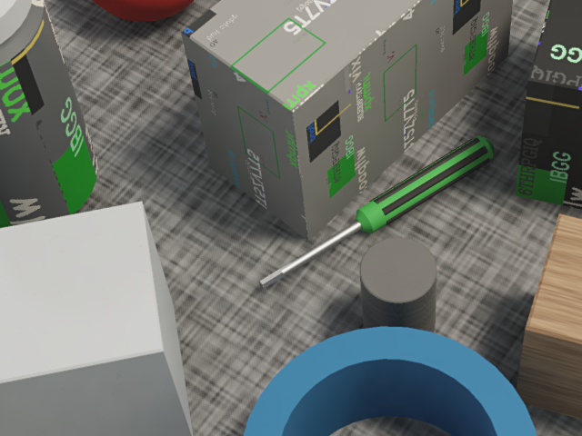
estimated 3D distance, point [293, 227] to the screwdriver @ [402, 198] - 4.8 cm.
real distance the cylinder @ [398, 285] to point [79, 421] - 12.7 cm.
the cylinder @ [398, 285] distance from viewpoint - 49.9 cm.
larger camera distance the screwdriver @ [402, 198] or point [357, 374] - The screwdriver @ [402, 198].
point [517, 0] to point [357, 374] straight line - 23.0 cm.
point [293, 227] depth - 56.4 cm.
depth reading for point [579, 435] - 50.6 cm.
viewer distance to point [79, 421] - 48.3 cm.
